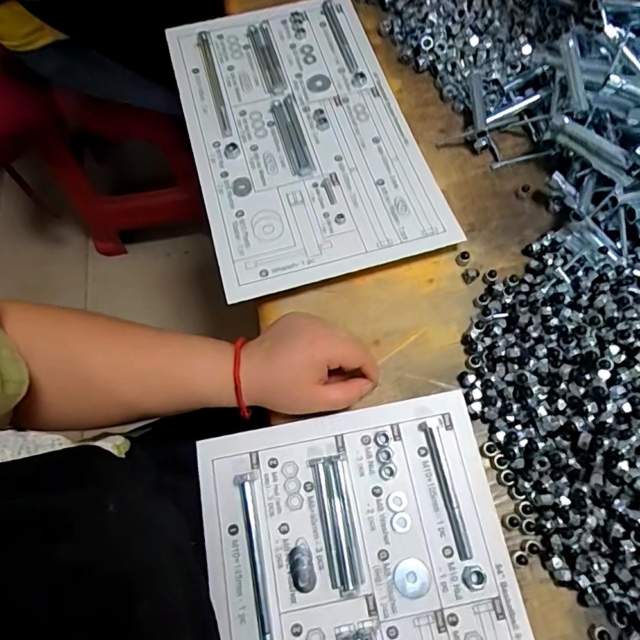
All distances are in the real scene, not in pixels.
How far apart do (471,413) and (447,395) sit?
0.084 ft

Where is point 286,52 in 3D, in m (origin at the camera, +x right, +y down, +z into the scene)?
(-0.041, -0.326, 0.574)

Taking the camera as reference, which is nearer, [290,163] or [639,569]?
[639,569]

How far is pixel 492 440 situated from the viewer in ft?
1.344

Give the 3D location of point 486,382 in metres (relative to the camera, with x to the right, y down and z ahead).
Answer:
(0.149, 0.056, 0.421)

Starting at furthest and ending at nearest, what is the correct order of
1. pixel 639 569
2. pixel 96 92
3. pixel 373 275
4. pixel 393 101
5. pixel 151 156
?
1. pixel 151 156
2. pixel 96 92
3. pixel 393 101
4. pixel 373 275
5. pixel 639 569

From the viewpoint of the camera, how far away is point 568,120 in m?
0.465

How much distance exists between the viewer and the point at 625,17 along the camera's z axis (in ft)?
1.627

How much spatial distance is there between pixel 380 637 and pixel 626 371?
28.3 centimetres

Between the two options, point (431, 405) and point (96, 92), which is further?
point (96, 92)

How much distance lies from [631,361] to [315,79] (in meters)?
0.454

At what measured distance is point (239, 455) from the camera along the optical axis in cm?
41.5

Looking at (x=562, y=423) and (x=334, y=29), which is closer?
(x=562, y=423)

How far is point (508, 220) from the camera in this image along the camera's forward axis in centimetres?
49.5

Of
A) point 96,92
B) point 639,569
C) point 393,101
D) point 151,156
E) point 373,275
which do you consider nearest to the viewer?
point 639,569

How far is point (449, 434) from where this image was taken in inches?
16.30

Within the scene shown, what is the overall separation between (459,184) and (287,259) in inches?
8.36

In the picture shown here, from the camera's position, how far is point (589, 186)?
0.470m

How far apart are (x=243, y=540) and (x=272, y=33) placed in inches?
22.67

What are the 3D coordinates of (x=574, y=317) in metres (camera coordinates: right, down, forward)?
(0.222, -0.002, 0.409)

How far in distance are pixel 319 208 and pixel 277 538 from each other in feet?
1.038

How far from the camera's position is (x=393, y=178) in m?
0.506

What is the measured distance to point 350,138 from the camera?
0.531 meters
